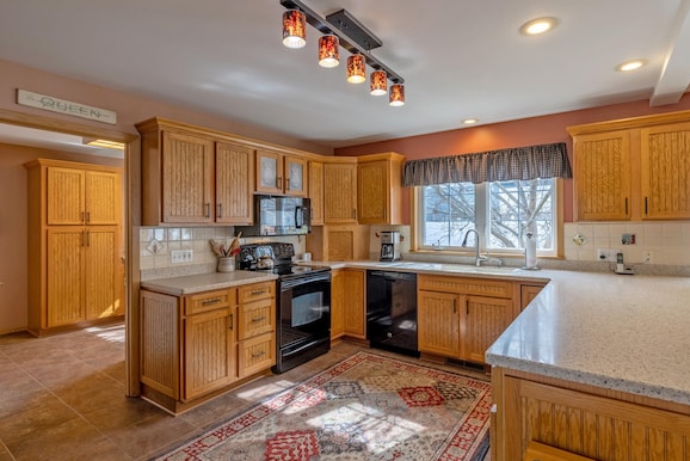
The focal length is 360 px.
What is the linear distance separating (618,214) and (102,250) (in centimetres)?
574

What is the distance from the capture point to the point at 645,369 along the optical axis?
1.09 meters

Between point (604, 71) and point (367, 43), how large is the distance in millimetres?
1740

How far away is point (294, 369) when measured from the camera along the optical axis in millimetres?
3339

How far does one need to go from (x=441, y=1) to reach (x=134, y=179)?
252cm

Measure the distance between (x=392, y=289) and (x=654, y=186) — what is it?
231cm

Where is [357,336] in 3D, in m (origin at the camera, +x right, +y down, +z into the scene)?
(0.14, 1.17, 3.99)

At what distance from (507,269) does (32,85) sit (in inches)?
157

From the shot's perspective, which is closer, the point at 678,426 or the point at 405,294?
the point at 678,426

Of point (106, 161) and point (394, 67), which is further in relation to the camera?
point (106, 161)

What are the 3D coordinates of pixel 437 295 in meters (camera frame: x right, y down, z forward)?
(0.88, 0.62, 3.44)

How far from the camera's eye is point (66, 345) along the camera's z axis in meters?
3.98

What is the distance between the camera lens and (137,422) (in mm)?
2485

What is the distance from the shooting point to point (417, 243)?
4280 mm

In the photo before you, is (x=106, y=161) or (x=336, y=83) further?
(x=106, y=161)

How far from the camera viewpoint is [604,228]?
3196 millimetres

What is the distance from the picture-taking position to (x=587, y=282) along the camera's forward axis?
8.70ft

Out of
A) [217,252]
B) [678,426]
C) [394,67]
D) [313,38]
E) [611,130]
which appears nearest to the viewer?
[678,426]

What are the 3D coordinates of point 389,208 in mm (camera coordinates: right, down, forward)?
(514, -254, 4107)

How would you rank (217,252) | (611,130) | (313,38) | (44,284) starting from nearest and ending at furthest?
1. (313,38)
2. (611,130)
3. (217,252)
4. (44,284)

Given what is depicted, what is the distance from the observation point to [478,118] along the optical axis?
3.56 m

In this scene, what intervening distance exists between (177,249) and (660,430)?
3196mm

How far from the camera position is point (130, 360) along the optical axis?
2853mm
